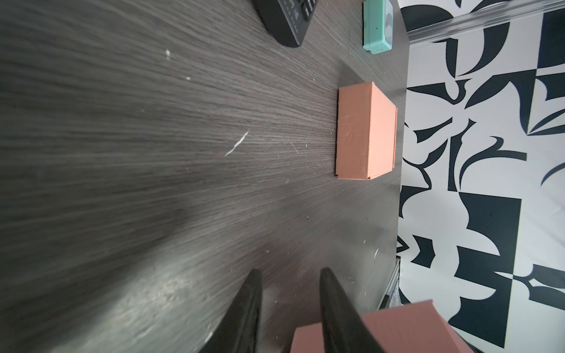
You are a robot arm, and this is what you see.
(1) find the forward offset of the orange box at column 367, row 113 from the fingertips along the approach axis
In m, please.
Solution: The axial distance from the jaws to the orange box at column 367, row 113 is 0.160m.
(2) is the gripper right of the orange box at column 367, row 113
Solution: no
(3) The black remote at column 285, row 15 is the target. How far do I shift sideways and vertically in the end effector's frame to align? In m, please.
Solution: The alignment correction needed for the black remote at column 285, row 15 in the end effector's frame is 0.001m to the left and 0.113m up.
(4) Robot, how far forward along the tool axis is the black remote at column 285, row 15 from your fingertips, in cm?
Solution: To be level with the black remote at column 285, row 15, the gripper must still advance 9.3cm.
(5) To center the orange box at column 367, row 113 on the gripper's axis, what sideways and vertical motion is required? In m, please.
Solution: Aligning the claw with the orange box at column 367, row 113 in the tool frame takes 0.089m to the right and 0.040m up.
